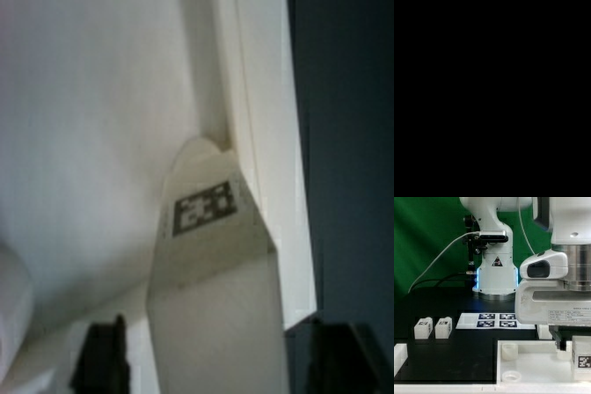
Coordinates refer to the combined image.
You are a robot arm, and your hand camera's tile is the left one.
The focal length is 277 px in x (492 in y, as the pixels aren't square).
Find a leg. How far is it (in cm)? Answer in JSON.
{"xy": [208, 264], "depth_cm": 6.7}
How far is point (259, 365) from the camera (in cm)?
6.7
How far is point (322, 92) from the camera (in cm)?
15.1
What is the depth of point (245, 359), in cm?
6.7
